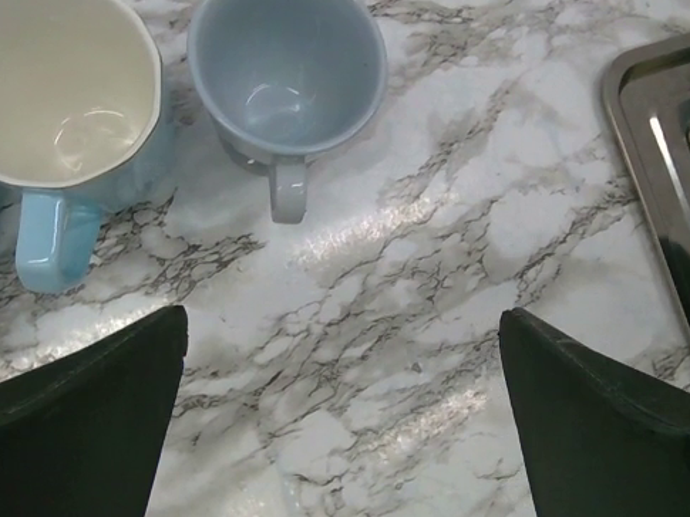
### camera to the grey-blue mug at 286,53 distance pls
27.7 cm

### Depth reading at the light blue cream-lined mug at 39,74?
24.0 cm

### Find the real distance, not the image one, between the light blue cream-lined mug at 39,74 and the grey-blue mug at 286,53.
11.1 cm

### Going by depth from the camera, is the spot at 562,284 the nearer one relative to the spot at 13,260?
No

### Check which of the spot at 342,97 and the spot at 538,67 is farther from the camera.
The spot at 538,67

### Between the spot at 629,152 and the spot at 128,379, what's closest to the camera?
The spot at 128,379

### Please tell me the depth of the spot at 458,286 as seen from the camera.
34.9 cm

